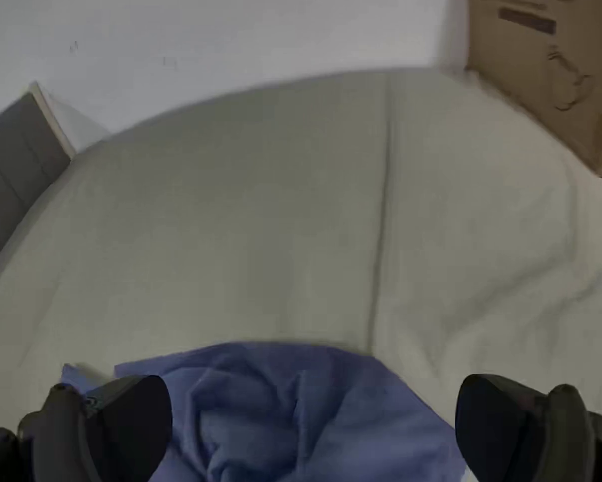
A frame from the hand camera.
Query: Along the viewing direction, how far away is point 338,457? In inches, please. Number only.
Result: 6.2
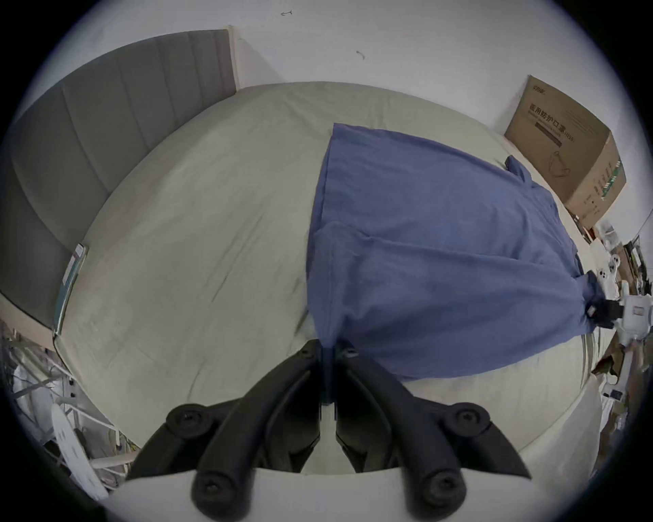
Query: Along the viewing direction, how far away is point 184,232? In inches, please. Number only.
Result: 6.9
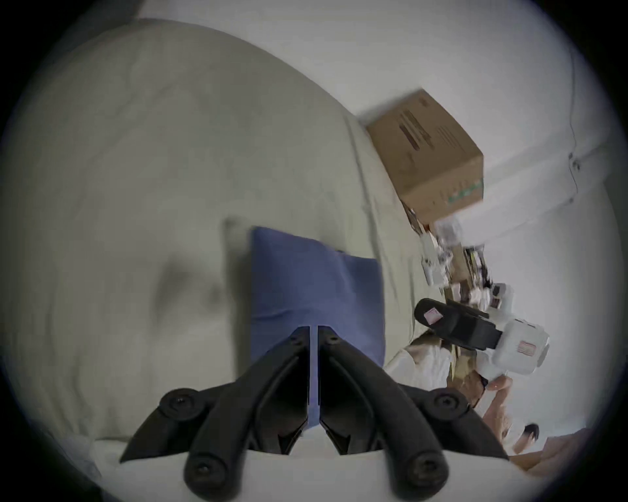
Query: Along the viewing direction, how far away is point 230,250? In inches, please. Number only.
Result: 6.7
